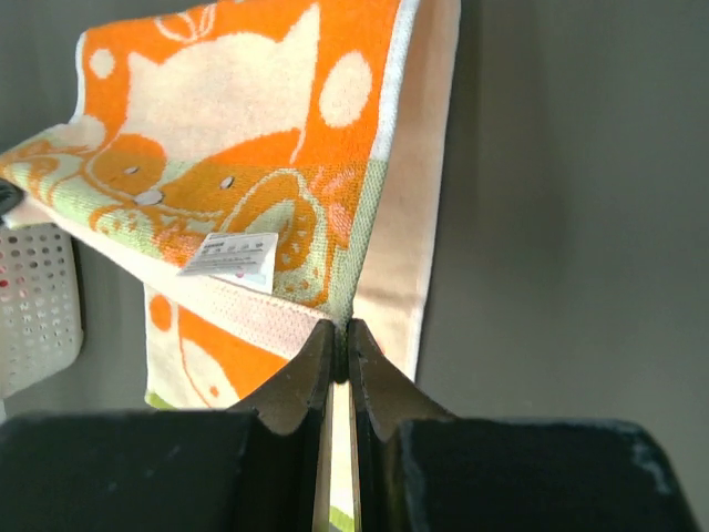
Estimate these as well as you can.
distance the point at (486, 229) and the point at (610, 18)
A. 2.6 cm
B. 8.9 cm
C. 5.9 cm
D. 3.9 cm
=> B
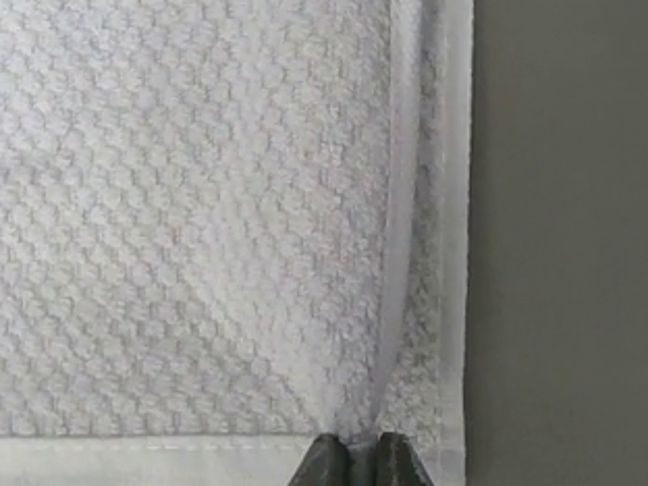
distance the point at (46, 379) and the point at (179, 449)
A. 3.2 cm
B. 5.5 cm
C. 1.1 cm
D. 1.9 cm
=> A
